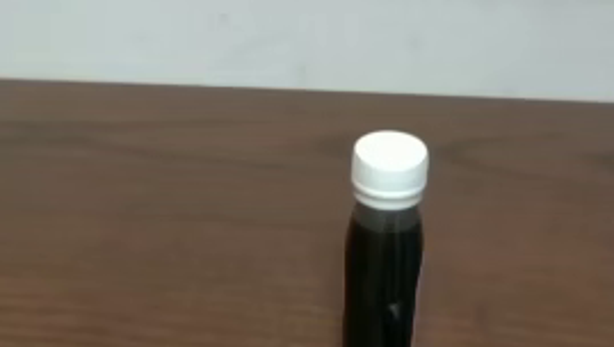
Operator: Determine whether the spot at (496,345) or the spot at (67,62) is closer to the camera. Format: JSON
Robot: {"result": "spot at (496,345)"}
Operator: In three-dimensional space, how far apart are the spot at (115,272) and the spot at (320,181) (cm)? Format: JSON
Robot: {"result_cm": 15.1}
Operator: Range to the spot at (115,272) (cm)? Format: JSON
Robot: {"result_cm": 40.7}
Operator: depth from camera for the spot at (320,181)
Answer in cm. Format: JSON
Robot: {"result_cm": 49.1}
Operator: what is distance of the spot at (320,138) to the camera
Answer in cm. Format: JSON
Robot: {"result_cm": 54.8}
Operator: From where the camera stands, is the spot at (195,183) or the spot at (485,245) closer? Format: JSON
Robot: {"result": "spot at (485,245)"}
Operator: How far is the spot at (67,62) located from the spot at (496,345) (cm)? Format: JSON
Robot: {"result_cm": 44.2}
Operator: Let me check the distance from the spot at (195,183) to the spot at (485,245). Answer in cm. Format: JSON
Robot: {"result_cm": 19.1}
